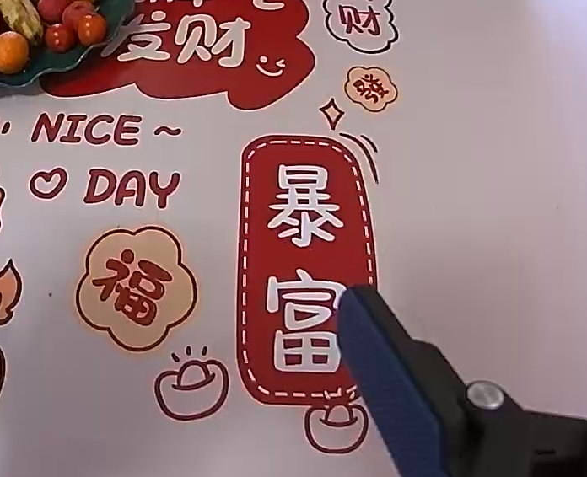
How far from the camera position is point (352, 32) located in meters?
0.49

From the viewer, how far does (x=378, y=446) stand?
1.005ft

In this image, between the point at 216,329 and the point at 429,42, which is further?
the point at 429,42

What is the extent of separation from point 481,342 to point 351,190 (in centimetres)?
15.2

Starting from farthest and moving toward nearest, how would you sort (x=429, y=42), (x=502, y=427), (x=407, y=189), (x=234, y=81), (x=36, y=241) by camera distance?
(x=429, y=42), (x=234, y=81), (x=407, y=189), (x=36, y=241), (x=502, y=427)

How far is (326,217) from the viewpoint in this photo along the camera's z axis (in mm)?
381

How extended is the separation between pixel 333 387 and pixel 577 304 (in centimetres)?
21.1

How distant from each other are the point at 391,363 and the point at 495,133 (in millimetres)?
396

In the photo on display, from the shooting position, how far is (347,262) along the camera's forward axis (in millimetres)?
365

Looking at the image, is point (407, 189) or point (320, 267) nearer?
point (320, 267)

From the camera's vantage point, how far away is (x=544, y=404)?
0.33m

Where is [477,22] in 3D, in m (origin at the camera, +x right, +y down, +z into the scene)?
(0.222, -0.230, 0.525)

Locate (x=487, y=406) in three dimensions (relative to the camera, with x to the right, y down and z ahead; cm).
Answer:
(3.8, 3.2, 9.0)

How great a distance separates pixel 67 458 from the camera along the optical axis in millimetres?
274

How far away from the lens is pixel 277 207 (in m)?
0.38

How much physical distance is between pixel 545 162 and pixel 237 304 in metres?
0.31

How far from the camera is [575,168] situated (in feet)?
1.43

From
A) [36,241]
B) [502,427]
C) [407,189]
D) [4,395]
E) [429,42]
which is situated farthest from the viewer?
[429,42]

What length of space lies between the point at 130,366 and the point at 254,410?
8.3cm

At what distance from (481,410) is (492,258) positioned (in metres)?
0.32

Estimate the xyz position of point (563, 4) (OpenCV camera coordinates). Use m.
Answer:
(0.385, -0.282, 0.576)

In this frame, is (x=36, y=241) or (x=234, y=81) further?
(x=234, y=81)

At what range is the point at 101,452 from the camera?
0.28 m
